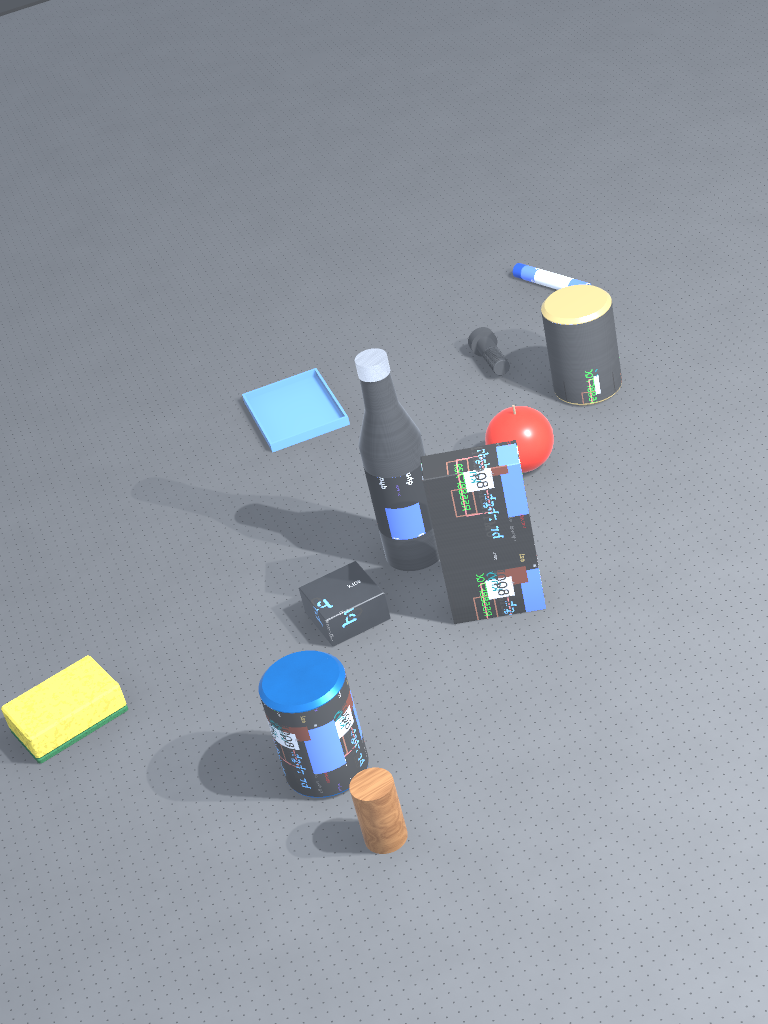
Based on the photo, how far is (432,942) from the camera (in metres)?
1.393

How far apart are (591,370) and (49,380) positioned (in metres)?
0.684

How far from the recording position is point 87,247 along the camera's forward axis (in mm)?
2432

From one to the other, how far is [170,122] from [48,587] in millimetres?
1085

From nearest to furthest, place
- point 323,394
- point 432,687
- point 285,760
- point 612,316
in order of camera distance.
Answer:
point 285,760, point 432,687, point 612,316, point 323,394

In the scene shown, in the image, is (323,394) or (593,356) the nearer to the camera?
(593,356)

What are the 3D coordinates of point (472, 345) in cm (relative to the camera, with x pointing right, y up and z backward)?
(10.0, 18.7, -202.1)

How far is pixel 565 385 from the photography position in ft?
6.268

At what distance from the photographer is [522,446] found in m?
1.805

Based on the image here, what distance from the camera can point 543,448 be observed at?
1.815 metres

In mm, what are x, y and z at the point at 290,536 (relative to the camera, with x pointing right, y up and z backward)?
(-96, -25, -1837)

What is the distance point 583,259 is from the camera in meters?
2.161

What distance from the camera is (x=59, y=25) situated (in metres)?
3.115

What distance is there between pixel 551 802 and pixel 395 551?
1.163ft

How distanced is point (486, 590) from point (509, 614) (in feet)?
0.122

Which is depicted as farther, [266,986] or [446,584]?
[446,584]

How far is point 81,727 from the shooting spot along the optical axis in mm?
1647
